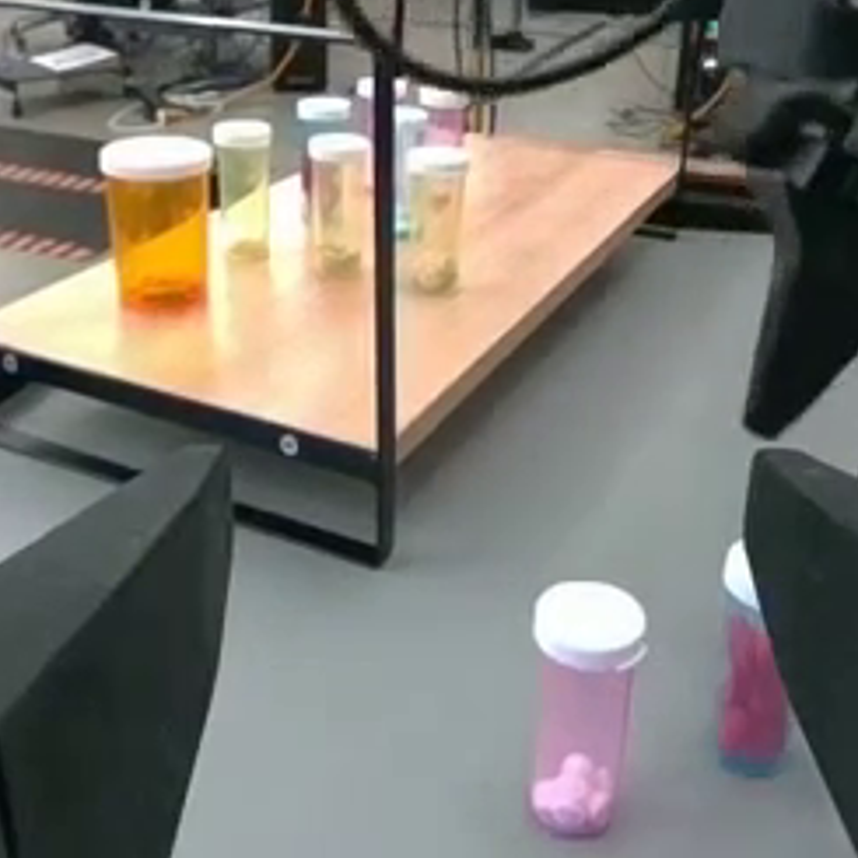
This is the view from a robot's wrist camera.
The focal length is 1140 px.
Poking the yellowish bottle at (236, 134) so it moves toward the image's vertical centre line: right or left side?
left
In a horizontally flipped copy of this photo, which side would the yellowish bottle at (236, 134) be on compared with the pink bottle at (586, 632), left or right?
right
Trimming one side off the image so that the pink bottle at (586, 632) is cut out, which side goes, the left or right?
right
Imagine walking toward the camera from a point far beyond both objects along its line of sight. Which would you reach second, the yellowish bottle at (236, 134) or the pink bottle at (586, 632)?
the pink bottle
